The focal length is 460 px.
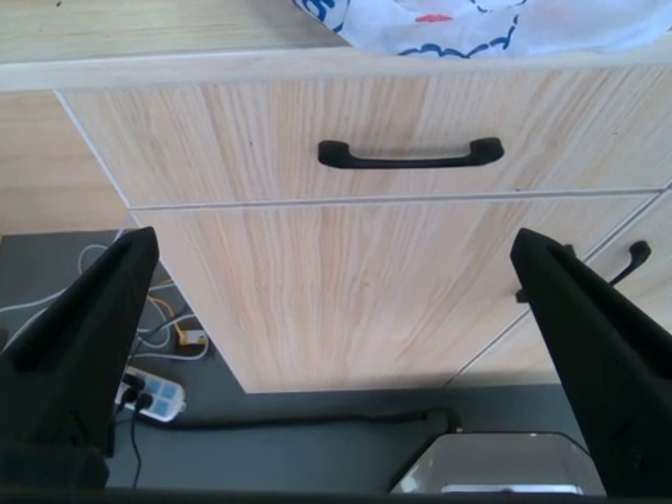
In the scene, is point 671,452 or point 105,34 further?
point 105,34

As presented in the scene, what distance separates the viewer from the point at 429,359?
2.677 feet

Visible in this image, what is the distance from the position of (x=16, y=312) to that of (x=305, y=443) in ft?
2.42

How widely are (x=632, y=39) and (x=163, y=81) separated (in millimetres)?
250

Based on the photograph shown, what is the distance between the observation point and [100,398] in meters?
0.09

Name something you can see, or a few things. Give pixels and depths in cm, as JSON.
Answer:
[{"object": "black handle", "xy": [410, 163], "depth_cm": 32.4}]

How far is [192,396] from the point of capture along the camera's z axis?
996mm

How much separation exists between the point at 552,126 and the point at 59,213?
1.10 meters

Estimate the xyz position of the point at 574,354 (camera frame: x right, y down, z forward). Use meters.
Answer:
(0.051, 0.022, 0.104)

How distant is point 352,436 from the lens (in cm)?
98.5

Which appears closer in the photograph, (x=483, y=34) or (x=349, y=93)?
(x=483, y=34)

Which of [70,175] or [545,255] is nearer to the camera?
[545,255]

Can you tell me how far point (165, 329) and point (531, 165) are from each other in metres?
0.90

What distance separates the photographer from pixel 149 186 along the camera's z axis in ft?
1.13

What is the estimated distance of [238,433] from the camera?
97.1cm

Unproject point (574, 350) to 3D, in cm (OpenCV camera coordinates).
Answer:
(5.1, 2.1, 10.4)

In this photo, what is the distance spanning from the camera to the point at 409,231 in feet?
1.41

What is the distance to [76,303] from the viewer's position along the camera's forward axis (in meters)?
0.09
